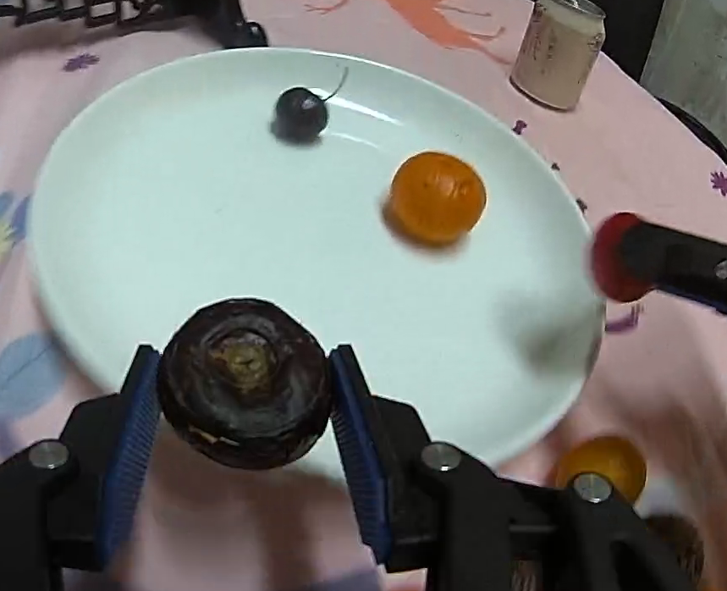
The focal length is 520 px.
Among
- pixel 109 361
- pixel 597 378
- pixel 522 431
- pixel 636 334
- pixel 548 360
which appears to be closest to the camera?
pixel 109 361

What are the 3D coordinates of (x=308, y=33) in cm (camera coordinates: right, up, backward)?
(-3.7, 20.8, -37.8)

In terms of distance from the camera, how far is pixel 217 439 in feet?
0.338

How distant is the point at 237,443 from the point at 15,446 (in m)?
0.098

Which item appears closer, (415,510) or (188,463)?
(415,510)

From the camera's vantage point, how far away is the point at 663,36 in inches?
50.02

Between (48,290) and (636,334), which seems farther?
(636,334)

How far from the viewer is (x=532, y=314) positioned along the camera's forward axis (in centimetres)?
23.2

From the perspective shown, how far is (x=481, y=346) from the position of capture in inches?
8.67

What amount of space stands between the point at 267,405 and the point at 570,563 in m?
0.068

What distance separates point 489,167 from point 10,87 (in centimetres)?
30.4

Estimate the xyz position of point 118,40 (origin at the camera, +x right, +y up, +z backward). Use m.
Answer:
(-0.172, 0.185, -0.313)

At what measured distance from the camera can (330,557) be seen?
0.158 m

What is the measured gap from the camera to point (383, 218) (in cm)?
25.7

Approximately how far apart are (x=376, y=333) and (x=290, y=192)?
0.284 feet

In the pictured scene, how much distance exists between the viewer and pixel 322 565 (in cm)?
15.6

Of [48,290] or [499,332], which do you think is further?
[499,332]

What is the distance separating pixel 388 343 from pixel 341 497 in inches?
2.60

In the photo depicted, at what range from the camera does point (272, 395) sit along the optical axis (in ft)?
0.351

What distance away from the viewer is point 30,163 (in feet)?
0.737

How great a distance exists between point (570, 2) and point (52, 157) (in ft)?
1.257

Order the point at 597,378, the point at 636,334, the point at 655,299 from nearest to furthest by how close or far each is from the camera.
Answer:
the point at 597,378 < the point at 636,334 < the point at 655,299

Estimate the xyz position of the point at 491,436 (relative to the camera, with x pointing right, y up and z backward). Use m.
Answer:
(0.045, -0.048, -0.171)
